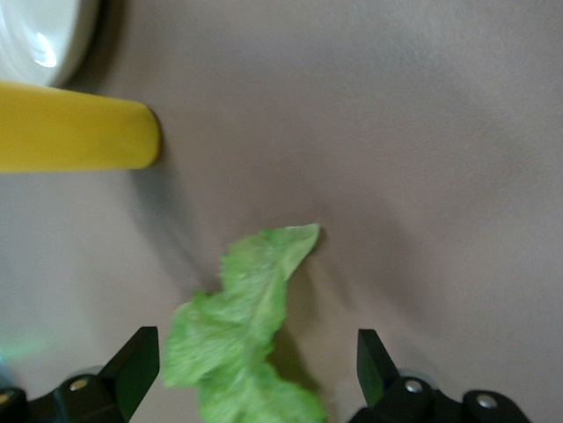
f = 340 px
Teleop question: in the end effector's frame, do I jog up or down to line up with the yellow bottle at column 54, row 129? Up.
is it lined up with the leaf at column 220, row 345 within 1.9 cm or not Nope.
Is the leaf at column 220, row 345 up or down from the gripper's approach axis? Down.
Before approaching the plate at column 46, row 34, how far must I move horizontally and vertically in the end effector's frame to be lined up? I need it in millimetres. Left: 189 mm and up: 195 mm.
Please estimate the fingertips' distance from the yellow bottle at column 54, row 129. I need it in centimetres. 15.2 cm.
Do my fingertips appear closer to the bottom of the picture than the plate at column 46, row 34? Yep.
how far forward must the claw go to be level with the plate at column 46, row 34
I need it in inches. 5.8 in.
